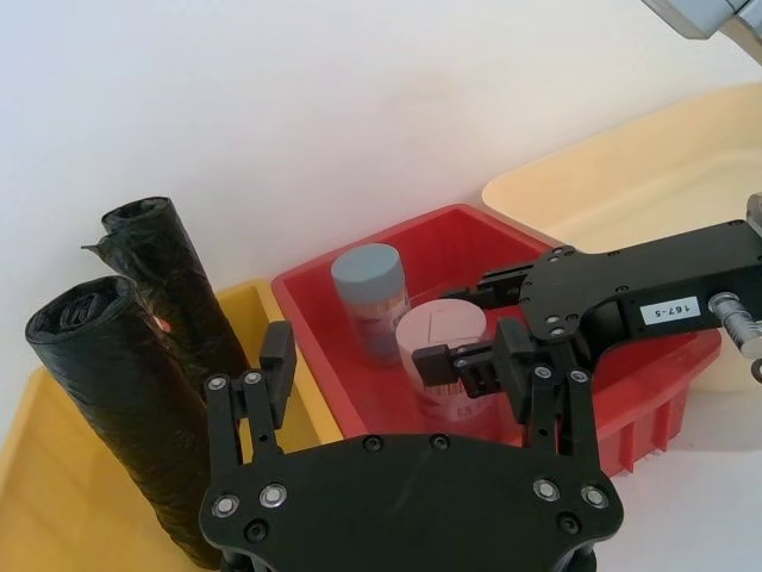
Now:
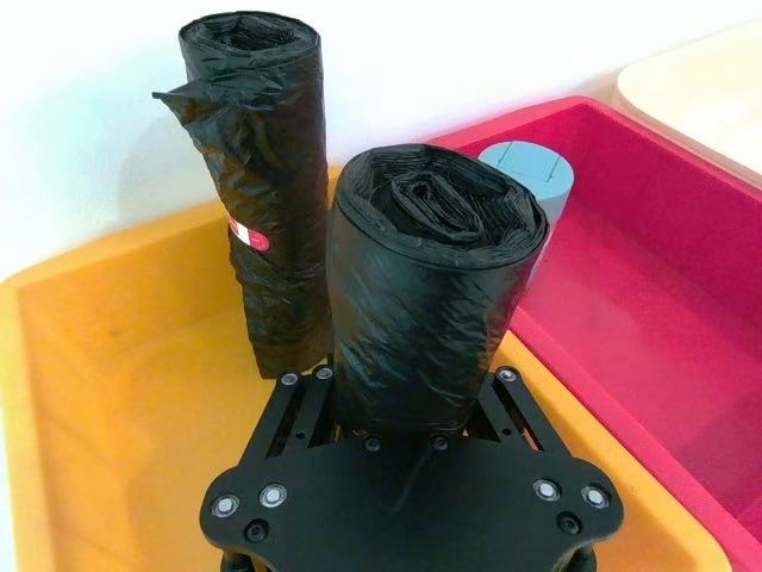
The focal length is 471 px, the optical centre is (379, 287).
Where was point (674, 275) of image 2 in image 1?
hidden
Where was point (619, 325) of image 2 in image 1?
hidden
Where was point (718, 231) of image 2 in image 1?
hidden
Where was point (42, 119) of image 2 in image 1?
[53, 269]
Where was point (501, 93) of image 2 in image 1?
[389, 213]
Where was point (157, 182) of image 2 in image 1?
hidden
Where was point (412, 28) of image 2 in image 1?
[289, 184]
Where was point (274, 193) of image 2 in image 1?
[157, 293]
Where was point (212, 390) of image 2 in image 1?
hidden
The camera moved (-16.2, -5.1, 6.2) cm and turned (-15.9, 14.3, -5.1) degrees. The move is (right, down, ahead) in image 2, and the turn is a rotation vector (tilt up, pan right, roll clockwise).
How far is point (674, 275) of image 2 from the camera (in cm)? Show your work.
Same point in image 1: hidden, so can't triangulate
Depth ≈ 30.7 cm
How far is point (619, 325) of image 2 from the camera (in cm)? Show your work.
Same point in image 1: hidden, so can't triangulate
Depth ≈ 28.2 cm
